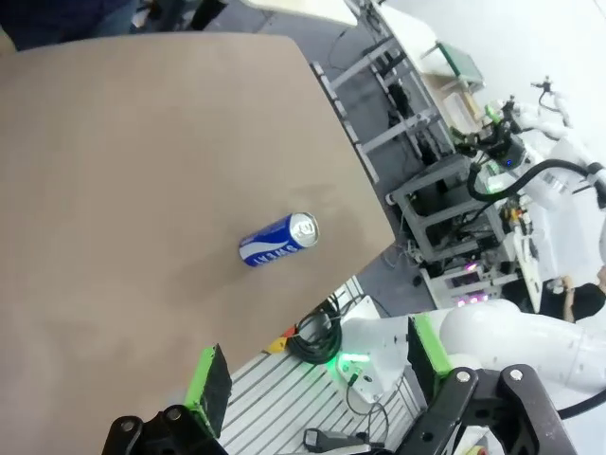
<question>How much is the distance from the spot at 20,348 to the spot at 50,309? In inches, please.</question>
<answer>2.6 inches</answer>
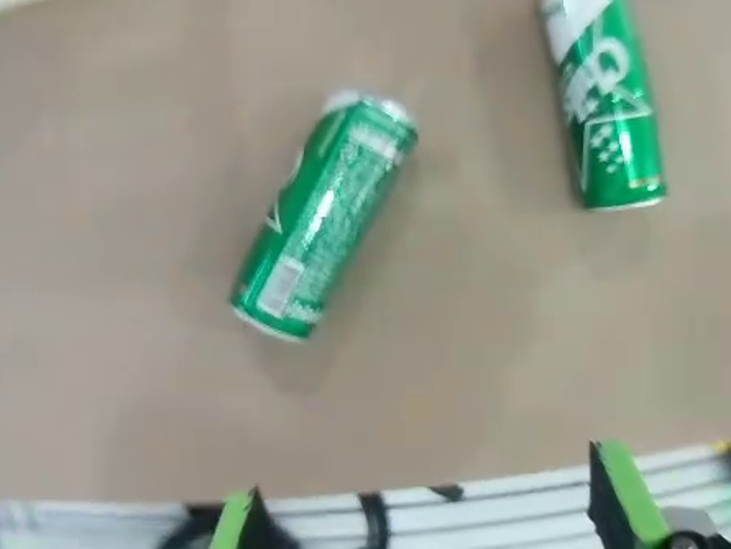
<question>How much is the distance from the spot at 86,171 to the spot at 355,150? In inches, please.</question>
<answer>6.4 inches</answer>
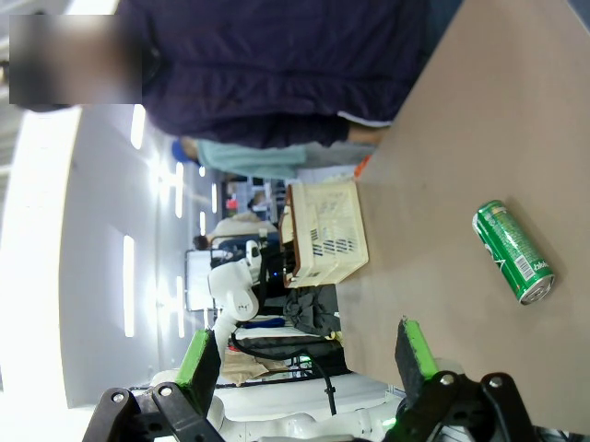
<question>How much is the distance from the spot at 112,343 to the spot at 45,412? In inches, please.</question>
<answer>33.5 inches</answer>
